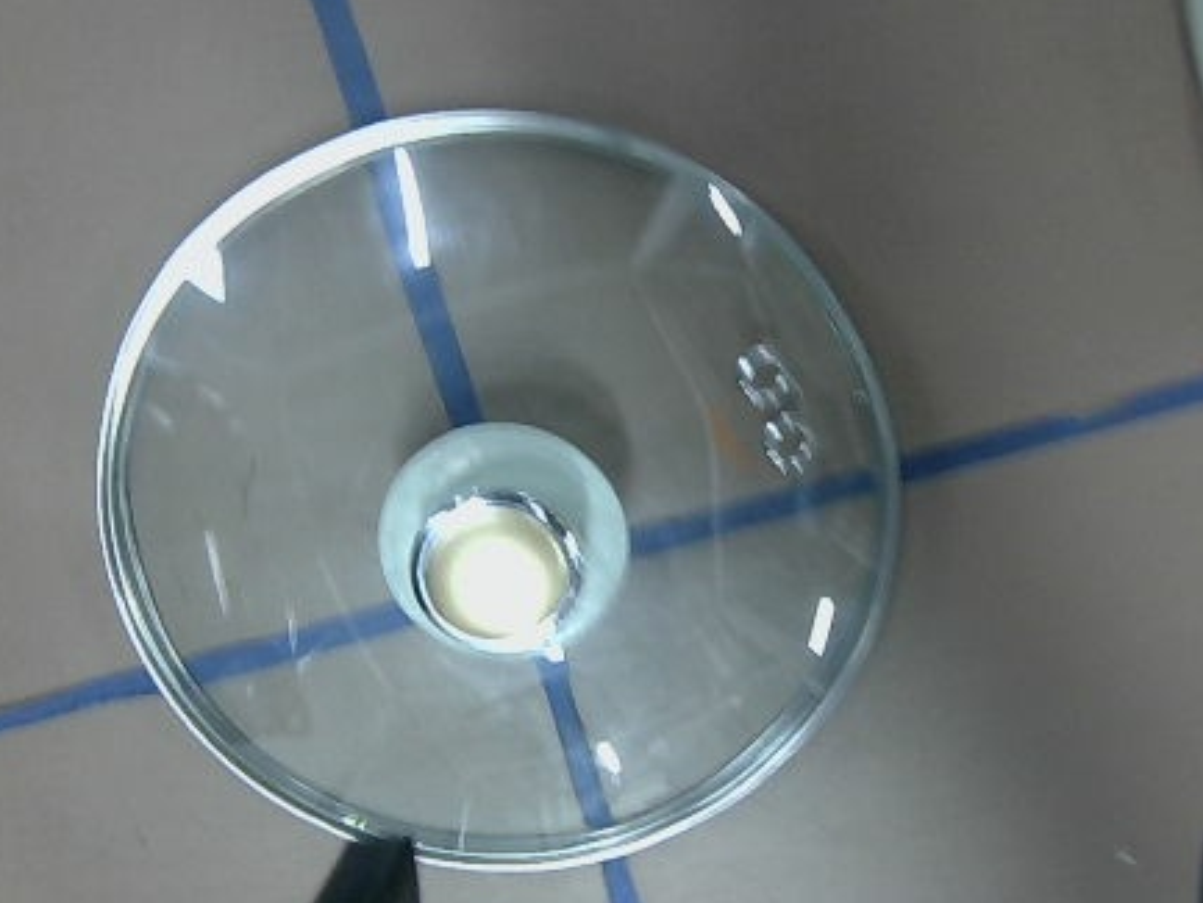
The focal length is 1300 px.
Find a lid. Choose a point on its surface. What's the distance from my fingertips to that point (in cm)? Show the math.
Where the fingertips would meet: at (807, 864), depth ≈ 15.9 cm
Lid: at (498, 448), depth ≈ 35.3 cm
Forward = object depth - fingertip depth = 35.3 - 15.9 = 19.4 cm
Right of the fingertips ≈ -7.0 cm
Down from the fingertips ≈ -6.6 cm
Straight-line distance = sqrt(forward^2 + right^2 + down^2) = sqrt(19.4^2 + (-7.0)^2 + (-6.6)^2) = 21.7 cm
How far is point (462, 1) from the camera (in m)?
0.353
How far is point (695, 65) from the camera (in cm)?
36.4
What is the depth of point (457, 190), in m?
0.369
